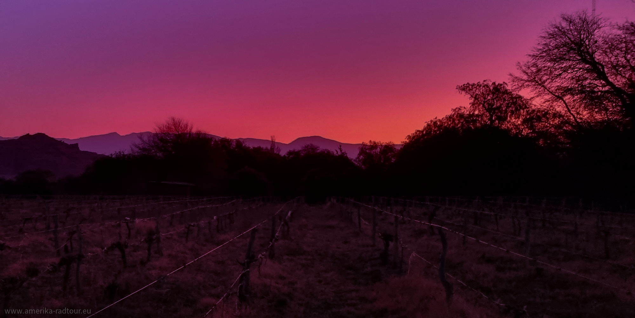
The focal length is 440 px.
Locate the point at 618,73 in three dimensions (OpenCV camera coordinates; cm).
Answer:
(1622, -459, 2373)

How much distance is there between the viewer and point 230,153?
199 ft

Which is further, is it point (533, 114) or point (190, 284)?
point (533, 114)

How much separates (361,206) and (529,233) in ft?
64.4

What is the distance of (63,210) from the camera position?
79.7 ft

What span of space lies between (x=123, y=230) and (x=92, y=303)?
10.4 m

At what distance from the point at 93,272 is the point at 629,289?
33.2 ft

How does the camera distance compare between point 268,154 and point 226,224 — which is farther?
point 268,154

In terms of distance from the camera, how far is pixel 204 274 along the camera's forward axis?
9391mm

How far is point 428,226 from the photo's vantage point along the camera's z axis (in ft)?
57.2

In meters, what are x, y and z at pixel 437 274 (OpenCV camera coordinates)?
(2.67, 2.56, 9.77)

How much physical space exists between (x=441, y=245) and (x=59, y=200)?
2717cm

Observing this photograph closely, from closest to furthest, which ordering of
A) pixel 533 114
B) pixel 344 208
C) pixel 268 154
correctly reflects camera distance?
pixel 344 208
pixel 533 114
pixel 268 154

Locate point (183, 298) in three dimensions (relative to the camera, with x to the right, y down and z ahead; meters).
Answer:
(-2.31, 2.40, 7.56)

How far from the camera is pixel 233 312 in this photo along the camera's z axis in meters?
6.63

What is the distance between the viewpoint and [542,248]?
12070 mm

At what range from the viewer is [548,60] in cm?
2531

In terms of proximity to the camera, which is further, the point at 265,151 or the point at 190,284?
the point at 265,151

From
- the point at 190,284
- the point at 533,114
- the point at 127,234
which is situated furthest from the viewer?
the point at 533,114

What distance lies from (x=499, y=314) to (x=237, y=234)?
1140cm

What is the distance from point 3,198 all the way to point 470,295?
114ft

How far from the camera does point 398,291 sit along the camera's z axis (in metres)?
8.00

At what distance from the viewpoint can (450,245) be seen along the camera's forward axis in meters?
13.6
